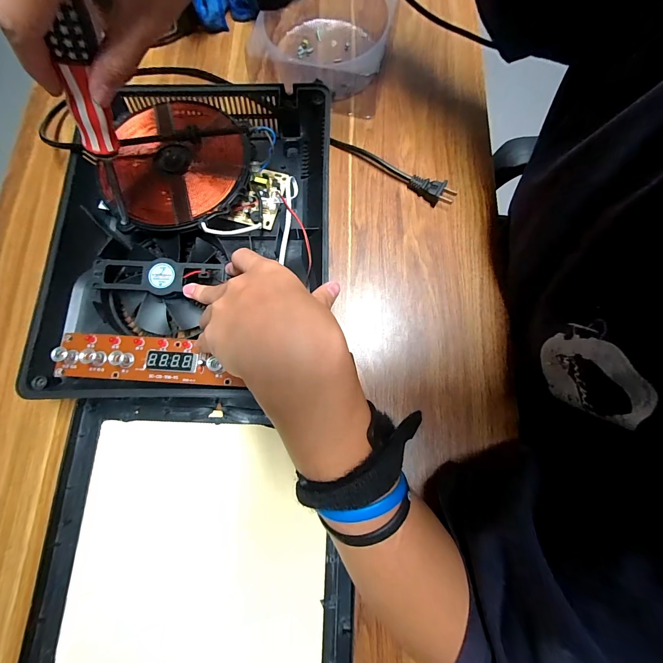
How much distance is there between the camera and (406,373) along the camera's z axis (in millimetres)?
329

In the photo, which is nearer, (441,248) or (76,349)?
(76,349)

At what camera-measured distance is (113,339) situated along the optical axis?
282 mm

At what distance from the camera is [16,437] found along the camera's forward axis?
12.35 inches

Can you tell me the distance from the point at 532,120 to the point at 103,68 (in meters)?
0.565

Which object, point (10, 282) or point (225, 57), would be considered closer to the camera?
point (10, 282)

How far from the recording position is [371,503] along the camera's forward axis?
0.171 metres

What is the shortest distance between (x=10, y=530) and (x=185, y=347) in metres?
0.244

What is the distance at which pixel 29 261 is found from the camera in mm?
353

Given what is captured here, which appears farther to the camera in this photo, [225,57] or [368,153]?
[225,57]

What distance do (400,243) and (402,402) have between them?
0.178 meters

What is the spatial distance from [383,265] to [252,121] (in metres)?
0.232

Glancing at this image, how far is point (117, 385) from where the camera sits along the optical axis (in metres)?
0.270

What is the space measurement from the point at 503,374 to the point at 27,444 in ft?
1.607

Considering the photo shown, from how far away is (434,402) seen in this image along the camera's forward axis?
323 millimetres

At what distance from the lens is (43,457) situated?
0.305 m

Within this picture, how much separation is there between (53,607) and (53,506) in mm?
82

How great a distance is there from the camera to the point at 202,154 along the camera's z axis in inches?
13.07

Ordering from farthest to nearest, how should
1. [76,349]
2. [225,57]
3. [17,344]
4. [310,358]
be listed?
[225,57] > [17,344] > [76,349] > [310,358]

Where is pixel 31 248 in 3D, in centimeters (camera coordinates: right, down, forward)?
(-35.0, -9.7, 35.7)

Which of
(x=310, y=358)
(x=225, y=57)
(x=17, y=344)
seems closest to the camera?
(x=310, y=358)

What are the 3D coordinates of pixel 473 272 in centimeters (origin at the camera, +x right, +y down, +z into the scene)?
(15.9, -6.6, 35.4)

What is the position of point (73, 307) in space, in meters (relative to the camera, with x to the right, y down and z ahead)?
(-0.260, -0.024, 0.310)
